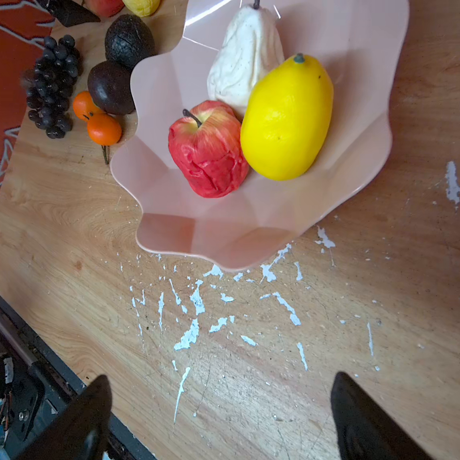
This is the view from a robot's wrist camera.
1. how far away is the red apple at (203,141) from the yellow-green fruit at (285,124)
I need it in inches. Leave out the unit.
2.7
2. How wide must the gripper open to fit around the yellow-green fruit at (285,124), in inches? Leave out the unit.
2.2
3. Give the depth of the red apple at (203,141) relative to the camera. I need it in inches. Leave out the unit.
8.3
